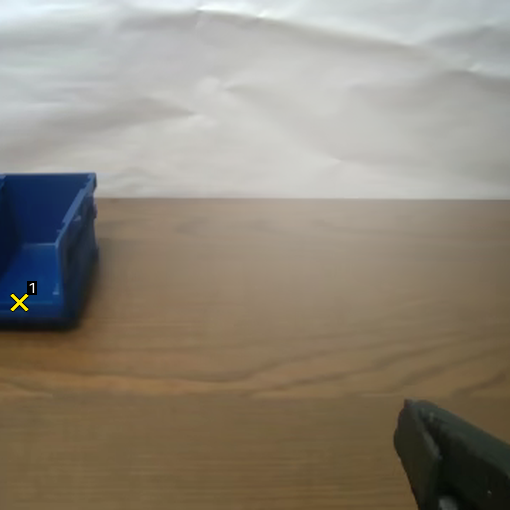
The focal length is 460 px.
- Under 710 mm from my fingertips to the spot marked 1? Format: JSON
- {"value": true}
